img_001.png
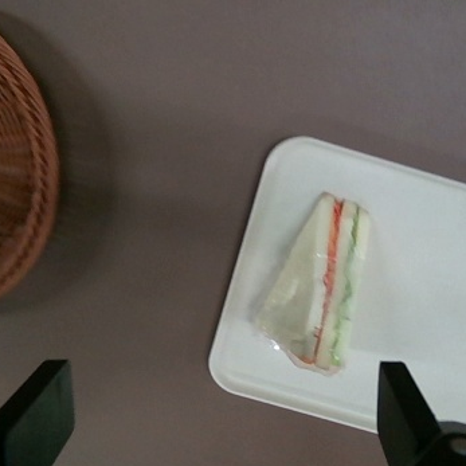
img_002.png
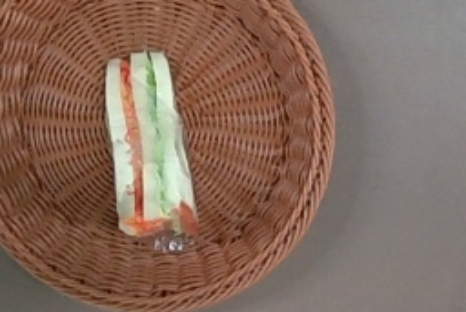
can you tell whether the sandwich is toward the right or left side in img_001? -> right
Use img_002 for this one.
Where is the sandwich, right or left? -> left
